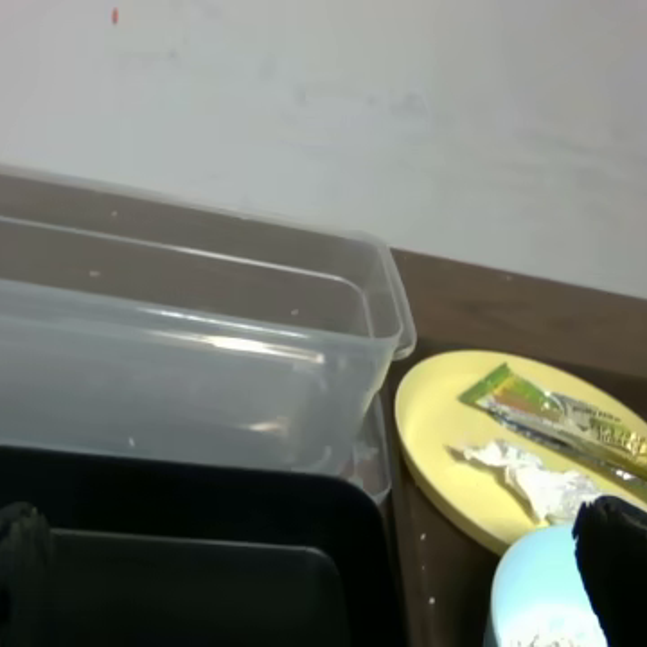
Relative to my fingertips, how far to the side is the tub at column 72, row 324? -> left: 103 millimeters
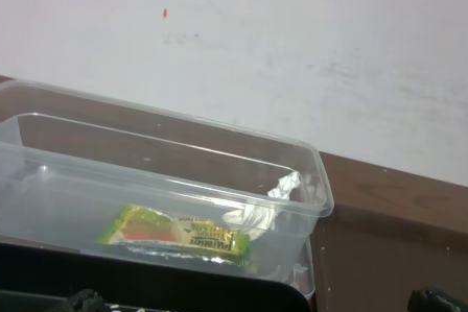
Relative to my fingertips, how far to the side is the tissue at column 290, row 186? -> right: 39 millimeters
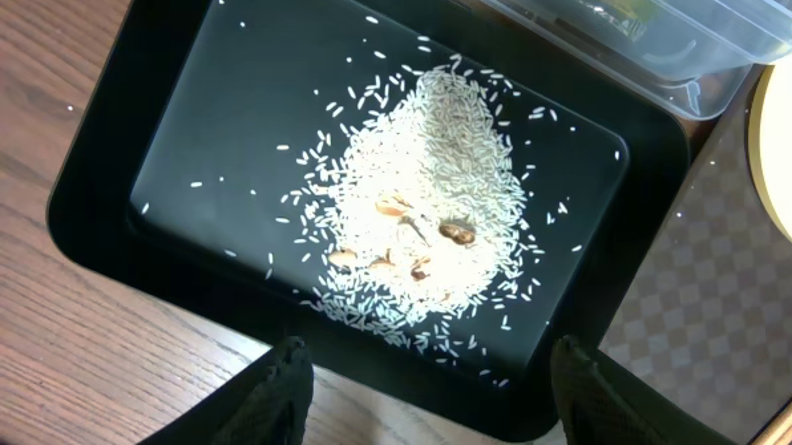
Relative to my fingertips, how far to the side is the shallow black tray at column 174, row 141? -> left: 139 millimeters
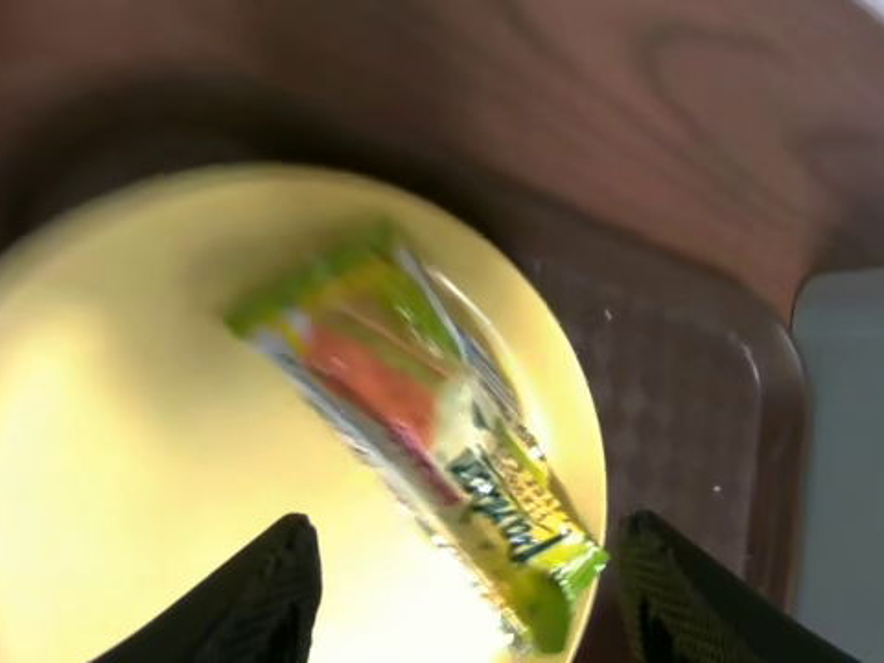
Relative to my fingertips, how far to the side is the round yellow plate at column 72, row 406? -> left: 94 millimeters
